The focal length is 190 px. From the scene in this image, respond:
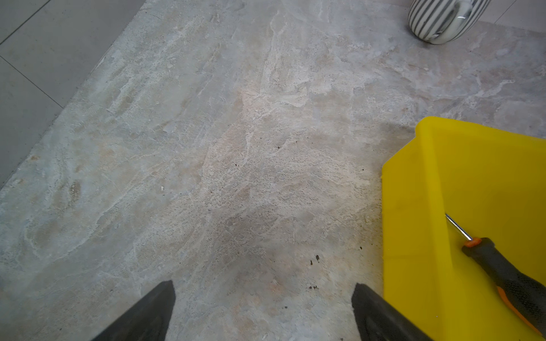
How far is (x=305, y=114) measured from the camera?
0.25 m

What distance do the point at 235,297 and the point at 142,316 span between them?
4.88 inches

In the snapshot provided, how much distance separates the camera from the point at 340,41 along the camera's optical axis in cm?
31.2

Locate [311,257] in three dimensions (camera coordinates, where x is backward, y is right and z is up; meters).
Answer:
(-0.189, 0.042, -0.078)

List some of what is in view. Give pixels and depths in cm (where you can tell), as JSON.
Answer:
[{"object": "bin", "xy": [413, 206], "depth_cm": 16.6}, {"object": "screwdriver handle", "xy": [502, 269]}]

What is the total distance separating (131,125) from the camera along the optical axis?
0.24m

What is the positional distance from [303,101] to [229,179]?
0.14 metres

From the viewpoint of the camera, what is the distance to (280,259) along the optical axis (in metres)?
0.19

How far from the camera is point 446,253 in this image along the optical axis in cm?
13.6

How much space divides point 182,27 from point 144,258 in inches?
12.71

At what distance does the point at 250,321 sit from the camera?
0.17m

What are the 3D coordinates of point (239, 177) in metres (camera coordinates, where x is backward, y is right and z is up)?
(-0.217, -0.034, -0.005)

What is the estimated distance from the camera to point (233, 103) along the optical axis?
0.26 m

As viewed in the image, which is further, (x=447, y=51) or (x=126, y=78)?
(x=447, y=51)

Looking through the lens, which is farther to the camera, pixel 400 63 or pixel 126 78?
pixel 400 63

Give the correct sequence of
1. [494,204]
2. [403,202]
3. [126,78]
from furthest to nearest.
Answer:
[126,78] > [494,204] > [403,202]

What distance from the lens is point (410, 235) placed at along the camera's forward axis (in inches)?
6.40

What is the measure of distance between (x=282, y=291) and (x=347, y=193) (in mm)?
118
